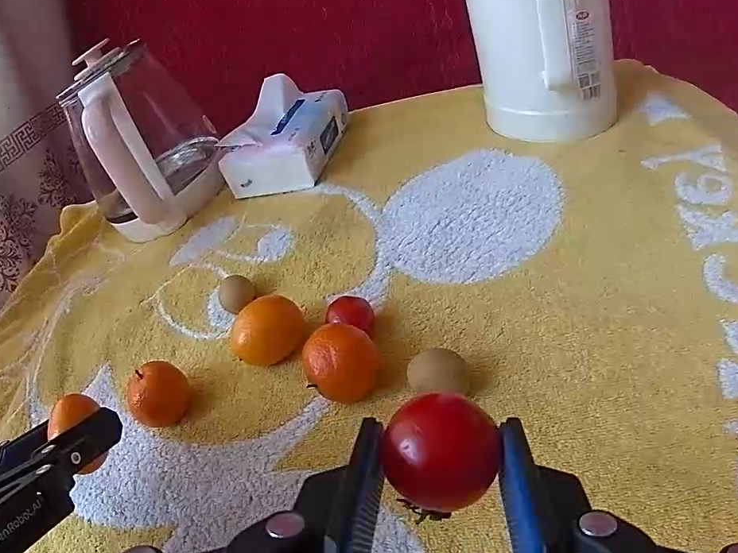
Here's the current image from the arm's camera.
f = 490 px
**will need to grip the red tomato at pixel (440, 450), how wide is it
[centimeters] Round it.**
3 cm, roughly.

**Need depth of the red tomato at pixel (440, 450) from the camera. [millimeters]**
Roughly 109 mm from the viewpoint.

